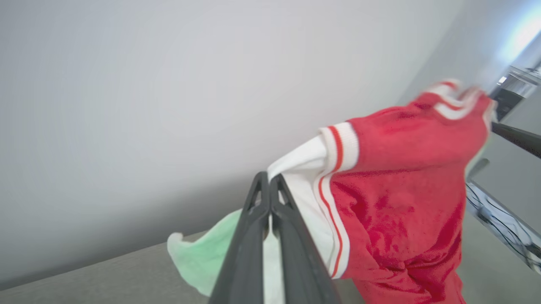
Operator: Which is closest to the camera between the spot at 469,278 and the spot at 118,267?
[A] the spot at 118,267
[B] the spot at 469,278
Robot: A
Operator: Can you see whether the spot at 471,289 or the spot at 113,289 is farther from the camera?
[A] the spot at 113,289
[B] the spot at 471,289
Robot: B
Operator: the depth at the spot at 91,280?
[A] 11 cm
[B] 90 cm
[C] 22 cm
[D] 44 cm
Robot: C
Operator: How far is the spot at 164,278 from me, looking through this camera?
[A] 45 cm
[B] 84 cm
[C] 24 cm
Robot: C
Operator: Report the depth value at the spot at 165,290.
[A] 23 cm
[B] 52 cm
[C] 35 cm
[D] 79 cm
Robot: A
